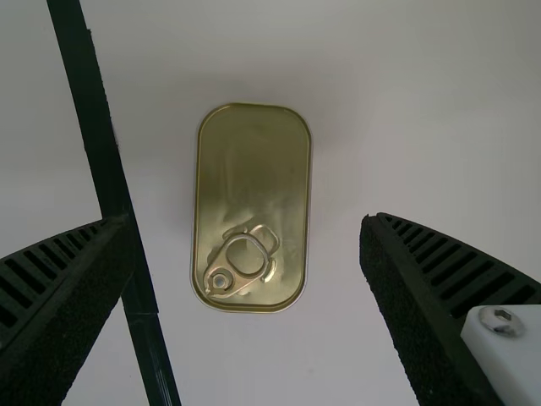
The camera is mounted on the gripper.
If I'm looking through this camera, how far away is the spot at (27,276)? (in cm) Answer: 8 cm
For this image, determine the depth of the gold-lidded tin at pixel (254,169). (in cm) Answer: 16 cm
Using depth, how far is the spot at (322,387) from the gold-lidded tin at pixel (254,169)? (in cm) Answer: 15 cm
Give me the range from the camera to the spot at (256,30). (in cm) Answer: 21 cm
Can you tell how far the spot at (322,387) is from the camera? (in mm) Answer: 212 mm
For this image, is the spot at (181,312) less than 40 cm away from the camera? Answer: yes
